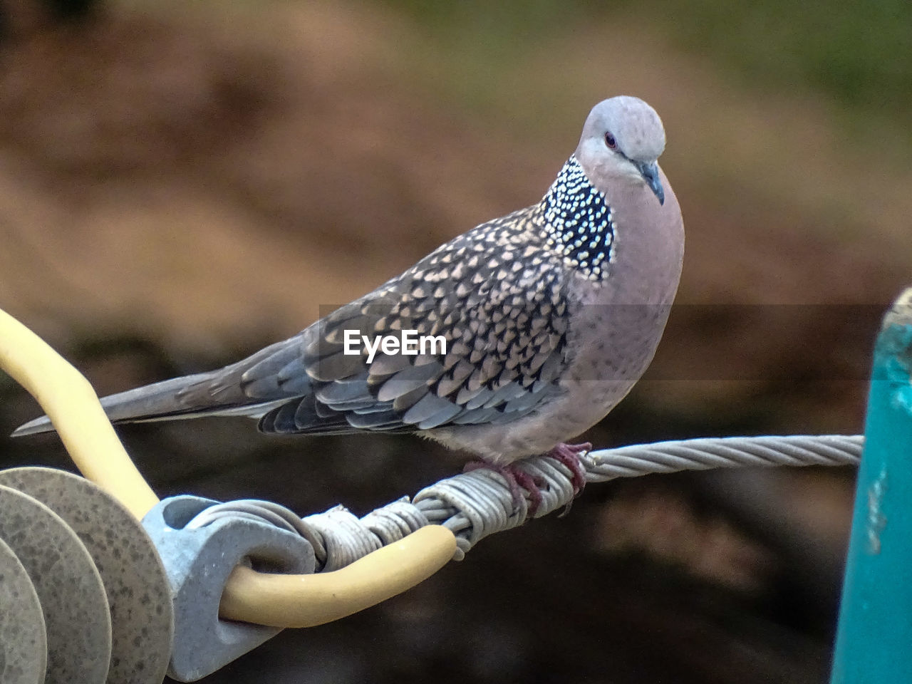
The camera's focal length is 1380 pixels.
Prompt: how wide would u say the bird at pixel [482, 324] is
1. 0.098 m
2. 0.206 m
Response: 1

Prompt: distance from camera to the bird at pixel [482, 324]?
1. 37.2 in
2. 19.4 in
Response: 2

